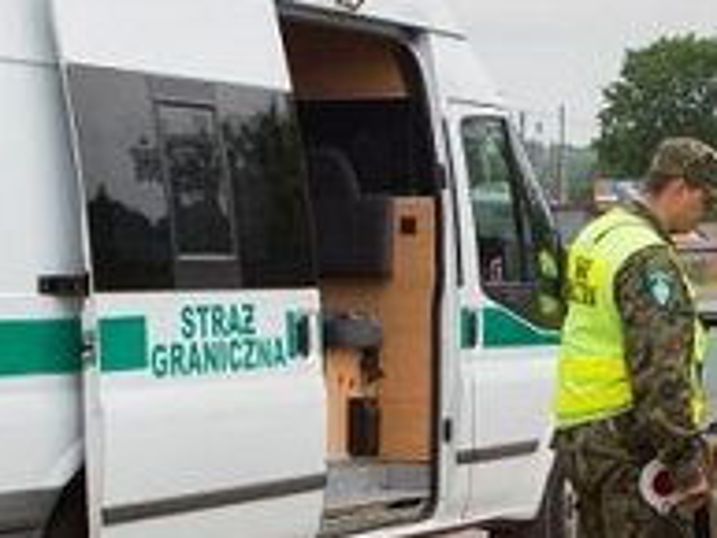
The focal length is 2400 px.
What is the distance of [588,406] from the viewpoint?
6.41 meters

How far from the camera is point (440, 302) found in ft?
29.1

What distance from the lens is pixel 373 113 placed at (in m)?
9.24

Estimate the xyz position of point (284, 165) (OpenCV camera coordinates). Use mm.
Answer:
(-235, -330, 7691)

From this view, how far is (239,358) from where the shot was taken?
23.9ft

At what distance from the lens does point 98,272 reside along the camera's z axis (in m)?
6.69

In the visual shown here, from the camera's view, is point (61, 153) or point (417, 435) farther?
point (417, 435)

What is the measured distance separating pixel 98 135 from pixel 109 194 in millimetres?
169

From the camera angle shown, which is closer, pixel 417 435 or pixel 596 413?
pixel 596 413

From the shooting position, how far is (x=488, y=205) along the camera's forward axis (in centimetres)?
917

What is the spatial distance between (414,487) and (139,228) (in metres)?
2.31

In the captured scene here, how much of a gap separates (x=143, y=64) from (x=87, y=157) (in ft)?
1.54

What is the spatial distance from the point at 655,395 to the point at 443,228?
2.83 meters

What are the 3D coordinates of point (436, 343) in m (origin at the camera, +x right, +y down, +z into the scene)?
(0.29, 0.27, 8.87)

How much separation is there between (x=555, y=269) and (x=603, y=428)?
309cm

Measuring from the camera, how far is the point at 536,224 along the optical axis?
943cm

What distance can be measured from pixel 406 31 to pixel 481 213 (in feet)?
2.61

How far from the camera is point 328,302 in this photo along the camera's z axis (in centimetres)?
934

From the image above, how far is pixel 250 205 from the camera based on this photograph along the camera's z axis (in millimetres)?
7492

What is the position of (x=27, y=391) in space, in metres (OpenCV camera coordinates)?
(-0.88, 0.33, 6.48)
